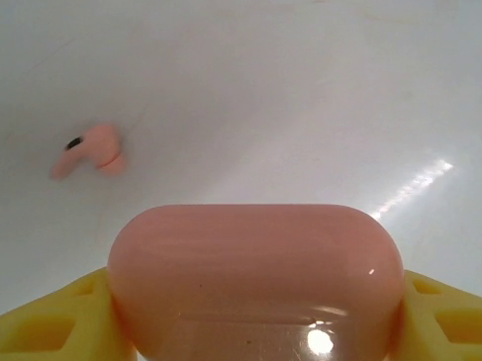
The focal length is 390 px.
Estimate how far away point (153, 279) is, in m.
0.07
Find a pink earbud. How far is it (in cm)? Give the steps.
Position in the image: (90, 151)
Endpoints: (63, 152), (122, 148)
Apparent span = √((122 − 63)² + (152 − 148)²) = 59 px
True span ≈ 2.3 cm
Distance = focal length × true span ÷ apparent span = 390 × 2.3 ÷ 59 = 15.2 cm
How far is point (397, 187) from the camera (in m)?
0.19
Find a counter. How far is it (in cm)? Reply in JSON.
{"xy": [333, 61], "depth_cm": 18.5}
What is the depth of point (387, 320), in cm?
7.2
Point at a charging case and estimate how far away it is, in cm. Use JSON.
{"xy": [253, 289], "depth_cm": 6.9}
